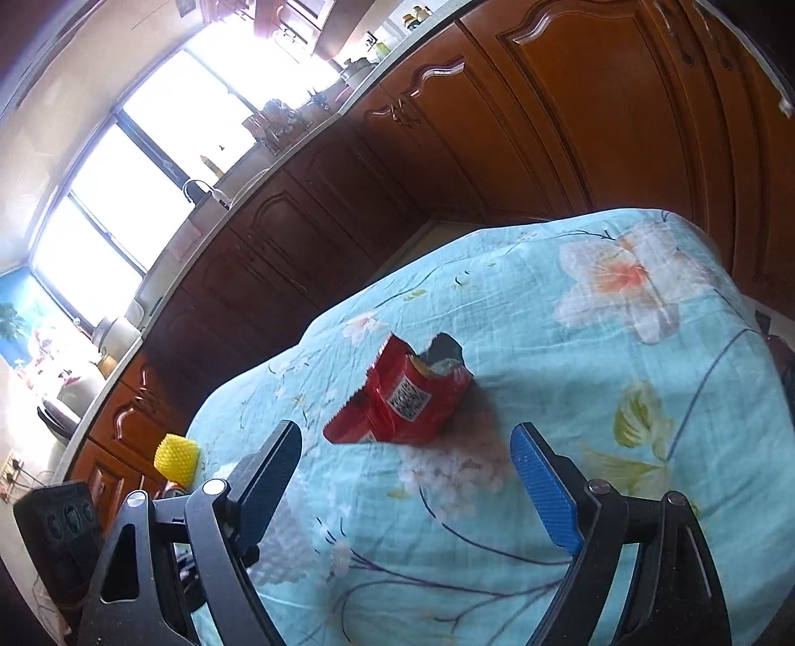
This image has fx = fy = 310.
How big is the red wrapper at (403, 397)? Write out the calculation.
Actual span ≈ 6.5 cm
Opposite edges: (373, 442), (448, 335)
Span in the image = √((448 - 373)² + (442 - 335)²) = 131 px
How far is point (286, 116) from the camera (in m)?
1.229
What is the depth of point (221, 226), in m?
1.092
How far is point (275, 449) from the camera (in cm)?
9.5
